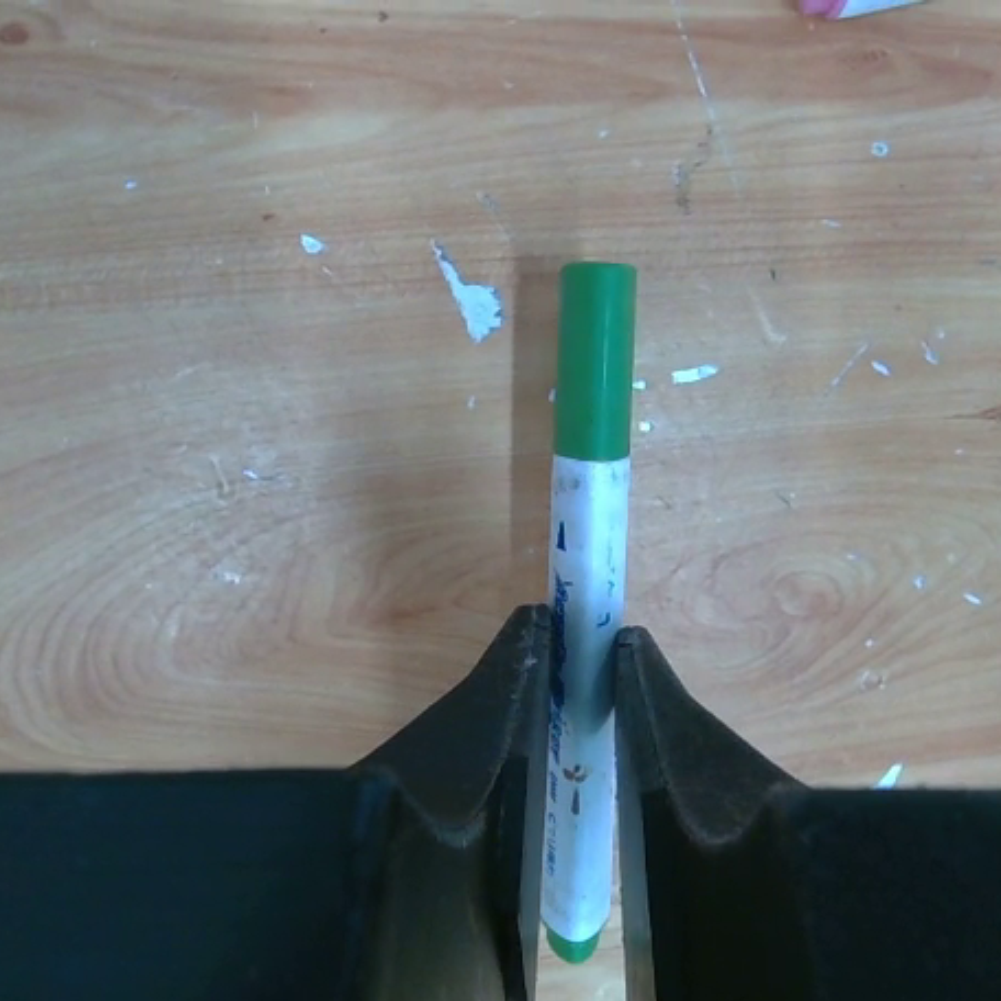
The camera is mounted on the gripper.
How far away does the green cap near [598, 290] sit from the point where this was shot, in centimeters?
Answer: 13.2
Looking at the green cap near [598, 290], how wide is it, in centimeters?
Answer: 1.1
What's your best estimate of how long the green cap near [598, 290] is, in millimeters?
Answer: 30
